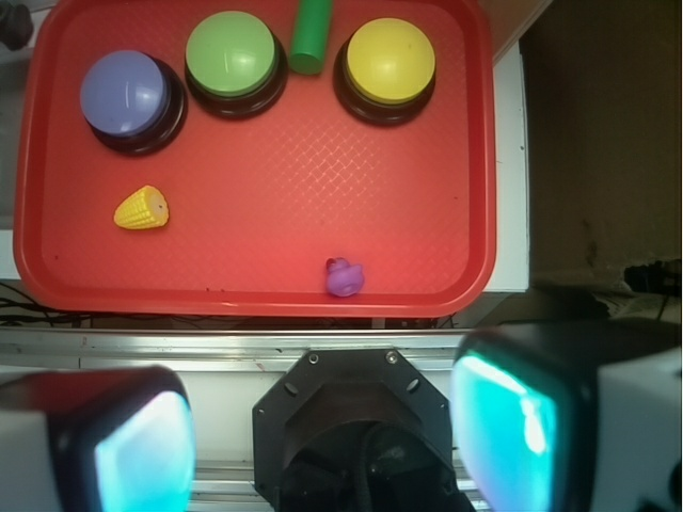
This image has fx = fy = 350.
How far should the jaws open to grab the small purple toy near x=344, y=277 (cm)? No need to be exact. Roughly 3 centimeters.
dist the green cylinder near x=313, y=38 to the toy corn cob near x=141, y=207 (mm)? The distance is about 188 millimeters.
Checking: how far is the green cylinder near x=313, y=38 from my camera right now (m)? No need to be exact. Estimated at 0.27 meters.
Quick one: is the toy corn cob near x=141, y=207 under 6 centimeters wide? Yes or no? yes
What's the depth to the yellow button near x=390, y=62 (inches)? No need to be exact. It's 10 inches away.
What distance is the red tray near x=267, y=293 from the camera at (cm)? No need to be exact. 29 centimeters.
